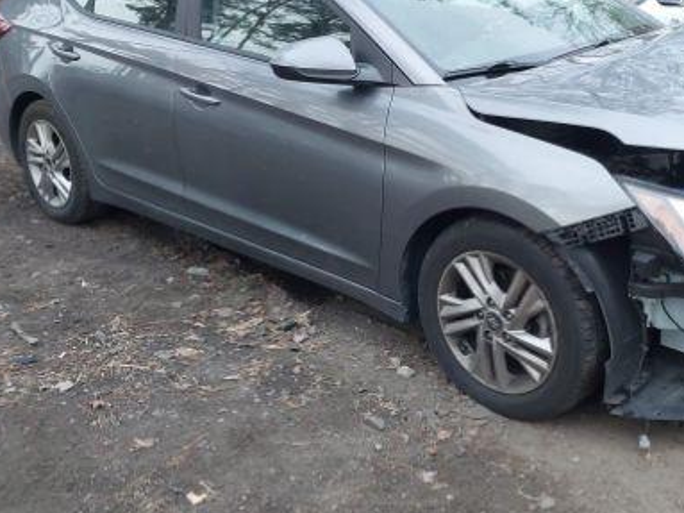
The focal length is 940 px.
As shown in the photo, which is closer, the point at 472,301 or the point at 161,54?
the point at 472,301

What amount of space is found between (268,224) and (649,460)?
1845mm

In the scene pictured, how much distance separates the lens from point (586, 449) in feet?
10.8

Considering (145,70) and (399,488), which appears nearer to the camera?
(399,488)

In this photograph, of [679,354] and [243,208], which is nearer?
[679,354]

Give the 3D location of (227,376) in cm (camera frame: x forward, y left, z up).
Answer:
(387, 46, -48)

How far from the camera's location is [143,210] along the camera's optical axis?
4.85 meters

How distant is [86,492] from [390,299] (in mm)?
1313

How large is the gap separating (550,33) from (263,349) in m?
1.83

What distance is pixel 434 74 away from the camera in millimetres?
3508

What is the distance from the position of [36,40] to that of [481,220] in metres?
3.08

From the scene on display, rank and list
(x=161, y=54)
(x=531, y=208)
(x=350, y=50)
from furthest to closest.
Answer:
(x=161, y=54) > (x=350, y=50) > (x=531, y=208)

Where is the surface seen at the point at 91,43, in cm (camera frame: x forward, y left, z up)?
(483, 128, 109)

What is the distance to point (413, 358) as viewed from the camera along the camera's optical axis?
3.93 m

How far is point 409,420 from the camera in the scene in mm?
3509

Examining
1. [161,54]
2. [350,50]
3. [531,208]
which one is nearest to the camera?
[531,208]

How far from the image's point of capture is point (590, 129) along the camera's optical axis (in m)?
3.14

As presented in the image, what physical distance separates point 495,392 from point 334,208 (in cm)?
97

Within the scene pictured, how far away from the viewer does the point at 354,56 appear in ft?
12.0

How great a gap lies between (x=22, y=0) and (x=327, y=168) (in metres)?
2.77

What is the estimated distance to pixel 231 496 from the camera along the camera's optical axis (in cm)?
317

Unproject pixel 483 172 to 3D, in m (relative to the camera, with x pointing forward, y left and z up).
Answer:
(3.22, -0.49, 0.29)

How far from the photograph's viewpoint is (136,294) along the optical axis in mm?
4662
